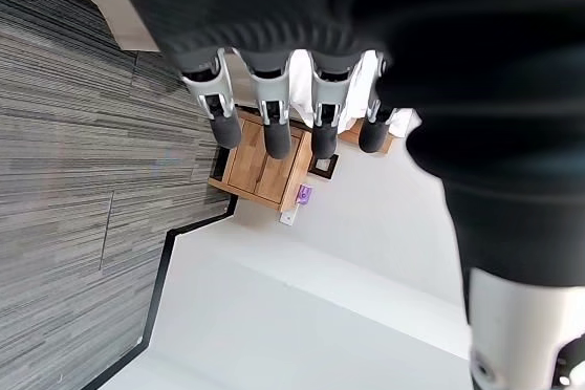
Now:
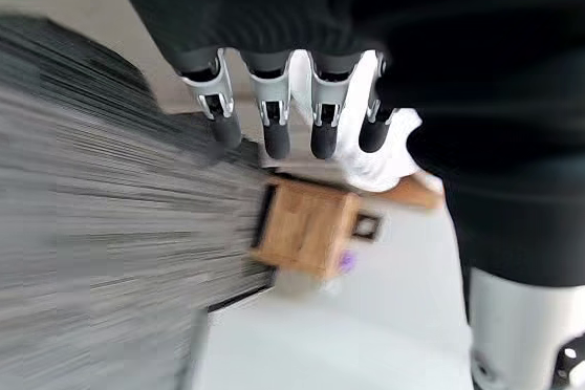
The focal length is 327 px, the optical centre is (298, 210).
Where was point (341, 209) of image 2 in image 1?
[299, 147]
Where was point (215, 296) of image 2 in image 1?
[178, 220]
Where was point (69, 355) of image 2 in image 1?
[41, 266]
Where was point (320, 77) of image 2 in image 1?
on the gripper
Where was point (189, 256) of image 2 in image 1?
[150, 182]
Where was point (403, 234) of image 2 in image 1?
[355, 170]
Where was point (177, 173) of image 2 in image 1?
[134, 100]
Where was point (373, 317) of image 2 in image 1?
[323, 243]
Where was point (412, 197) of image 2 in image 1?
hidden
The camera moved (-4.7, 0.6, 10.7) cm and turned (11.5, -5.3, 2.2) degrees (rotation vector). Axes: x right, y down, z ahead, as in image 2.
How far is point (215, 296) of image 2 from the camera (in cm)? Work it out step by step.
In image 1: (178, 220)
Lens distortion: small
With the camera's turn undone = (178, 220) rotated by (-11.5, 5.3, -2.2) degrees = (210, 290)
Disparity in y = 290 - 296 = -6 px, too small to triangulate
Depth ≈ 137.8 cm
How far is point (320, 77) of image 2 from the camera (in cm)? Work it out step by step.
In image 1: it moves with the camera, so can't triangulate
Depth ≈ 13.1 cm
